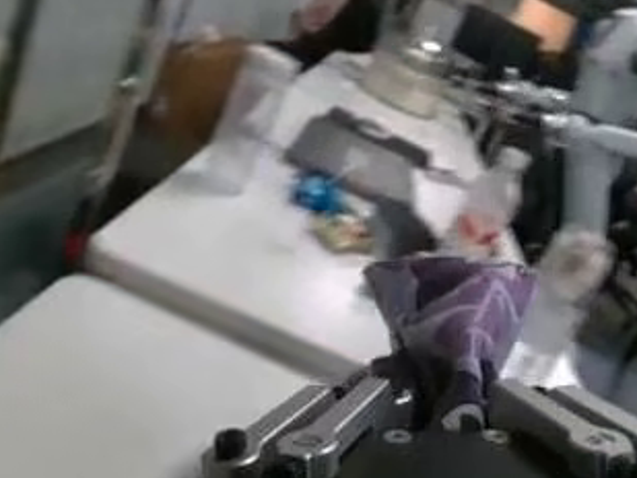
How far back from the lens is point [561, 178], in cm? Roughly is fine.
about 222 centimeters
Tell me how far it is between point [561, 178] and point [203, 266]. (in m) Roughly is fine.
about 1.78 meters
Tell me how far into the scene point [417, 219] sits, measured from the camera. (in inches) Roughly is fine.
about 42 inches
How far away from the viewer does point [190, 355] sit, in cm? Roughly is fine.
about 58 centimeters
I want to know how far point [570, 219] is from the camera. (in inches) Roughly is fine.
about 88 inches
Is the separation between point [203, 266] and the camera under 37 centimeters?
no
